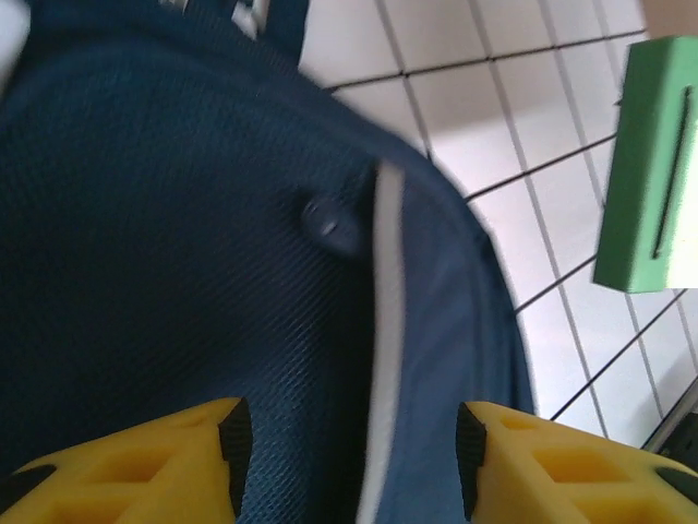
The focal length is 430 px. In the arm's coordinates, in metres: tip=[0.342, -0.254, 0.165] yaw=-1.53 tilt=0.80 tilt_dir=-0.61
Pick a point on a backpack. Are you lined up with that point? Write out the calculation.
Backpack: pixel (216, 235)
Where the gripper would land if it went straight down: (270, 392)
Gap right in the picture ≈ -0.018 m
Gap up in the picture ≈ 0.049 m
Picture right, in the arm's axes = (cos(yaw), sin(yaw)) = (cos(-1.53), sin(-1.53)) = (0.041, -0.999)
Picture up, in the arm's axes = (-sin(yaw), cos(yaw)) = (0.999, 0.041)
Move = gap right × picture right + gap up × picture up = -0.018 × (0.041, -0.999) + 0.049 × (0.999, 0.041) = (0.048, 0.020) m
New position = tip + move = (0.342, -0.254) + (0.048, 0.020) = (0.390, -0.234) m
Length of the move = √(0.048² + 0.020²) = 0.052 m
Lined up (within 0.02 m)? 0.052 ≥ 0.02, so no
